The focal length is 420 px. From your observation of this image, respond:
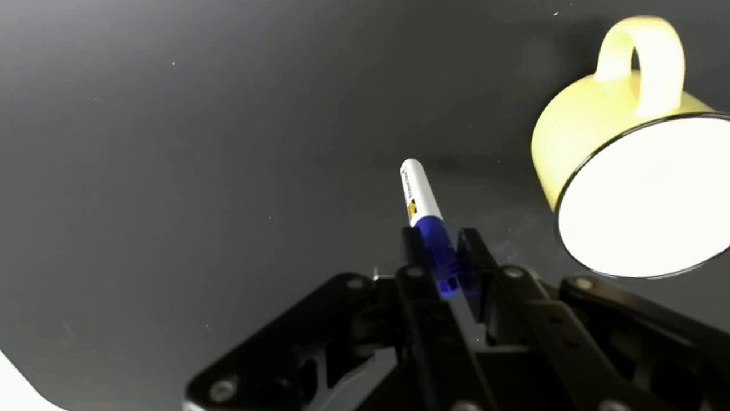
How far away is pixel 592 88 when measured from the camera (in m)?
0.234

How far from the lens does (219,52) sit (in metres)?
0.275

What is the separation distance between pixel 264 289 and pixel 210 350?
5.16 inches

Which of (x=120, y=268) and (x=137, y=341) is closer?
(x=120, y=268)

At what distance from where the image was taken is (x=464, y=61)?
0.263 meters

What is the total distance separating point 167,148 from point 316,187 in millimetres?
117

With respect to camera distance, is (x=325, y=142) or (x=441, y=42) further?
(x=325, y=142)

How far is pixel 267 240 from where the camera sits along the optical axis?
36.5 cm

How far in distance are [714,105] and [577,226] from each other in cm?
13.8

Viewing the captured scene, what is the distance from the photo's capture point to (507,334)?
11.7 centimetres

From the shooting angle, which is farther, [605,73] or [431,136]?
[431,136]

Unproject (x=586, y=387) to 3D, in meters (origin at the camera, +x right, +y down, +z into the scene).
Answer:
(0.039, 0.032, 0.074)

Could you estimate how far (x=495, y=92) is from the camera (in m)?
0.272

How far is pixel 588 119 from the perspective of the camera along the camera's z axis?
0.707 ft

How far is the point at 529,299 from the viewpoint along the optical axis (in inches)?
4.30

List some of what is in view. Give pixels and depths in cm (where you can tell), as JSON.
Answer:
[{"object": "marker", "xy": [421, 191]}, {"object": "mug", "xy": [579, 137], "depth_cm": 21.3}]

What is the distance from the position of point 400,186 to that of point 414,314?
0.739ft

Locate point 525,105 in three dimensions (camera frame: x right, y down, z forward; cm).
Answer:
(10.3, -6.7, 27.5)
